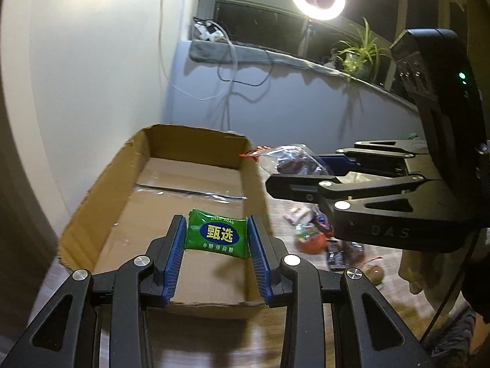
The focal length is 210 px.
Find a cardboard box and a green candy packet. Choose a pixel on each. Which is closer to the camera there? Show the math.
Cardboard box: at (168, 171), depth ≈ 32.0 cm
Green candy packet: at (221, 235), depth ≈ 11.3 cm
Depths: 11.3 < 32.0
Closer to the camera: green candy packet
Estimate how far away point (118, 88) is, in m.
0.312
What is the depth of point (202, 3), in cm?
106.5
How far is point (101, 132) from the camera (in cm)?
28.4
